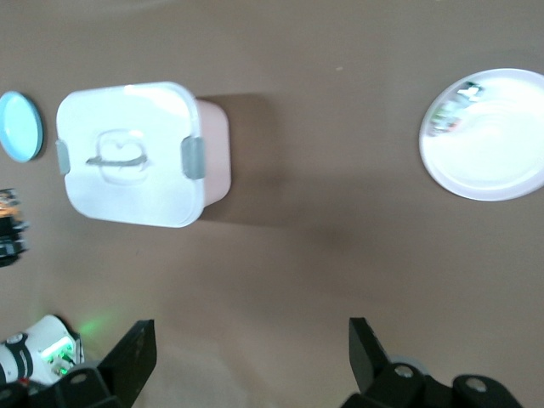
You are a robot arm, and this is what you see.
how much do we shift the wrist sideways to center the fingers on the switch located at [8, 223]
A: 24.8 cm to the left
B: 24.8 cm to the right
A: 24.8 cm to the left
What vertical jog, in the tool frame, puts the fingertips in line with the switch located at [8, 223]?
A: 2.3 cm up
B: 2.3 cm down
A: 2.3 cm up
Along the approach axis, how far is the switch located at [8, 223] ahead of the jaws?
A: 16.1 cm
B: 117.9 cm
C: 60.8 cm
D: 31.3 cm
A: 16.1 cm
